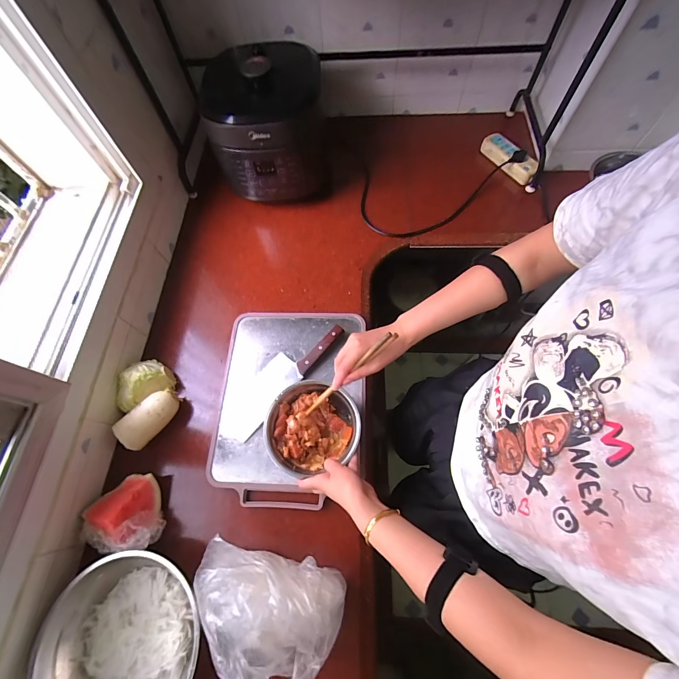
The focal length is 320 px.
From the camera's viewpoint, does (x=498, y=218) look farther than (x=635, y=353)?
Yes

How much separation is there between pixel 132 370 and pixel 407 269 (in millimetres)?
960

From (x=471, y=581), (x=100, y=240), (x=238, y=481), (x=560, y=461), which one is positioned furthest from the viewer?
(x=100, y=240)

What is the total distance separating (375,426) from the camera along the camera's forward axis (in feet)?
3.105

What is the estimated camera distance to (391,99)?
937 mm

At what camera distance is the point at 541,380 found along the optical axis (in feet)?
0.870

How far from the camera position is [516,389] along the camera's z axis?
291mm

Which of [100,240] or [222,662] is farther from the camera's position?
[100,240]

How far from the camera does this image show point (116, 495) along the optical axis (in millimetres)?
543

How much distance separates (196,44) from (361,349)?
92.1 cm

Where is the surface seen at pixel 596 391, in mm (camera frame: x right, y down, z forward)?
(175, 35, 220)

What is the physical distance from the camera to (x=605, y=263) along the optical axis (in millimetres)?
259

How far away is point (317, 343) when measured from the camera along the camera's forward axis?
67.8cm

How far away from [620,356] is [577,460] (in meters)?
0.077

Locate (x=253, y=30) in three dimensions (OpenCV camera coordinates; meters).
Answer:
(-0.212, -0.757, 0.793)

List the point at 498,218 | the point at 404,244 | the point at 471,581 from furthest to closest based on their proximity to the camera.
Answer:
the point at 498,218, the point at 404,244, the point at 471,581

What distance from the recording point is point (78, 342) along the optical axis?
0.591m

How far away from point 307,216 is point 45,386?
0.632m

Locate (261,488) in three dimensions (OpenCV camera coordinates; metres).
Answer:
(-0.137, 0.263, 0.571)

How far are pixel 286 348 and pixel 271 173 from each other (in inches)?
15.75

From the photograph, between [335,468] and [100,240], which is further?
[100,240]

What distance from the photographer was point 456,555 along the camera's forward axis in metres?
0.370

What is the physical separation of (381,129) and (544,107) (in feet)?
1.533
